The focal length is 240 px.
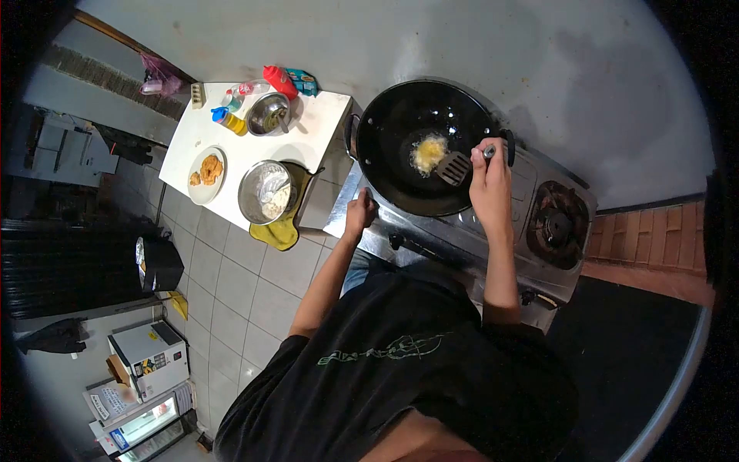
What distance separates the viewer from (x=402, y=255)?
0.685 metres

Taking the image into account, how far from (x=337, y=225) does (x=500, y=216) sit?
499mm

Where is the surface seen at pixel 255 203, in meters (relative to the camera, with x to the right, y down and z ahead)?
(-0.382, -0.096, 0.790)

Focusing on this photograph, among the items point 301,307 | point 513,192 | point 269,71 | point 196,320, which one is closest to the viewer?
point 301,307

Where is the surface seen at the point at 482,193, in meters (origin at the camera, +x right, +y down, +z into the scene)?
(0.168, -0.052, 0.294)

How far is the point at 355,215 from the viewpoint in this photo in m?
0.535

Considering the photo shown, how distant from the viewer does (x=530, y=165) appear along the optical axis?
511 millimetres

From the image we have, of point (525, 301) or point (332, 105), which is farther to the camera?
point (332, 105)

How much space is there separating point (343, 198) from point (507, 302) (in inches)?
21.58

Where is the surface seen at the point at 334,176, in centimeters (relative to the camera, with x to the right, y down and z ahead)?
(-17.7, -35.7, 154.2)

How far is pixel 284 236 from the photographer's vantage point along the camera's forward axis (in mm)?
790

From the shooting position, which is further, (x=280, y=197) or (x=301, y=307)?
(x=280, y=197)

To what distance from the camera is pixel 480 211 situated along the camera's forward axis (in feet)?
1.005

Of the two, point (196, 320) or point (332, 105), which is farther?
point (196, 320)

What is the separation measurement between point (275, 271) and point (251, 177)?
1020mm

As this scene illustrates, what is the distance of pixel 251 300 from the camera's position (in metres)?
1.689

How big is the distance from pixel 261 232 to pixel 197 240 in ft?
5.338

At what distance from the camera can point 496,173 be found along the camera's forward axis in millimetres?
277

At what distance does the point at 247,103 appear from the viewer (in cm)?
86.9

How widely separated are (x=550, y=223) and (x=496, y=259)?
1.262 feet

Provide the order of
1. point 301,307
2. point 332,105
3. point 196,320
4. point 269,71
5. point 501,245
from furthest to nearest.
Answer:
point 196,320 > point 332,105 > point 269,71 > point 301,307 > point 501,245

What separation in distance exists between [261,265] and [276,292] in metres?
0.236

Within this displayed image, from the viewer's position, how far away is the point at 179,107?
151.0cm
